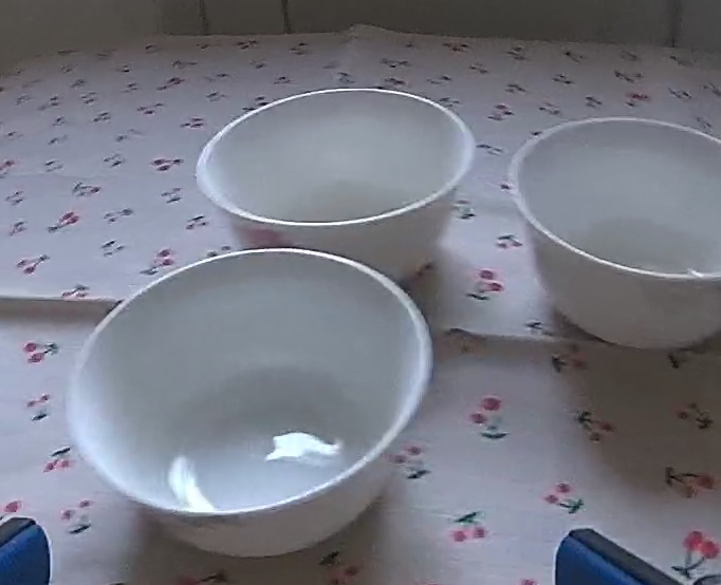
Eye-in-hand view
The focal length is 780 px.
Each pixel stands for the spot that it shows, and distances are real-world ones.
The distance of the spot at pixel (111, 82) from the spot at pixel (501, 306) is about 0.343 m.
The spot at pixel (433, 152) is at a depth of 0.344 m.
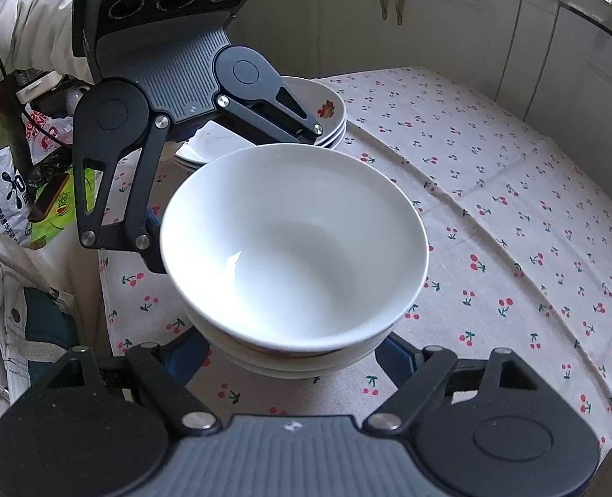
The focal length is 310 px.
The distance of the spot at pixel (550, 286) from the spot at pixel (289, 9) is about 1.383 m.
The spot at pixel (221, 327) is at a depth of 0.089 m.
